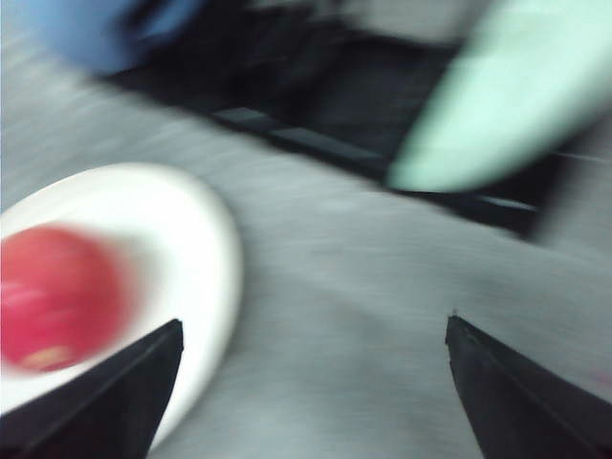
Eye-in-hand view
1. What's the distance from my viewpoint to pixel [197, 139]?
0.331 m
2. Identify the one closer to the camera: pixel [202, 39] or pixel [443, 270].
Pixel [443, 270]
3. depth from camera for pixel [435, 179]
0.178 m
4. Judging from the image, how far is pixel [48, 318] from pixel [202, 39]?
0.190 m
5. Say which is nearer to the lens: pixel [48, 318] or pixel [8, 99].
Pixel [48, 318]
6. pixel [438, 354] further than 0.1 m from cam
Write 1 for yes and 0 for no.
1
